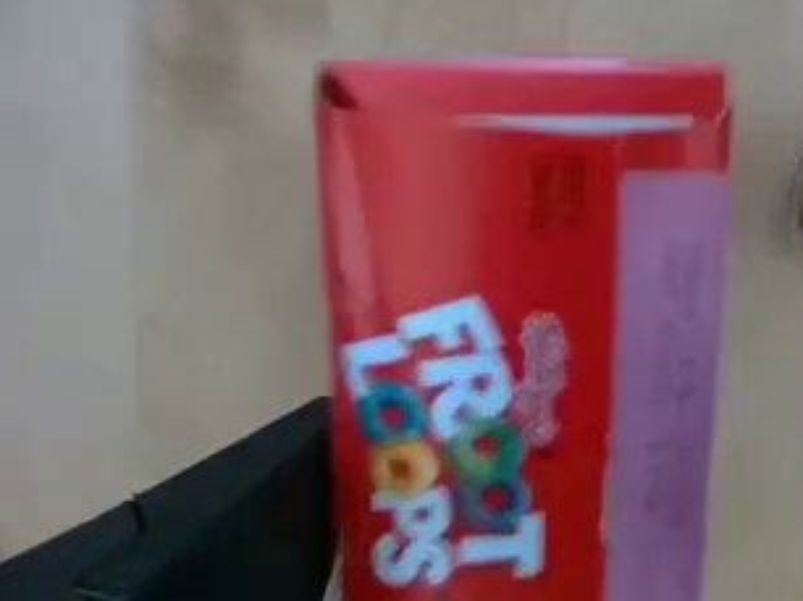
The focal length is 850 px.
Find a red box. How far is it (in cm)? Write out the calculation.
Pixel: (520, 171)
Opposite edges: (339, 396), (715, 396)
Span in the image = 715 - 339 = 376 px
Real span ~ 3.8 cm
Distance from the camera = focal length * real span / span in the image = 850 * 3.8 / 376 = 8.6 cm
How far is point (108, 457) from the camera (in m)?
0.215
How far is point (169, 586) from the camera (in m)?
0.063
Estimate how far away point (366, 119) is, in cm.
8.0
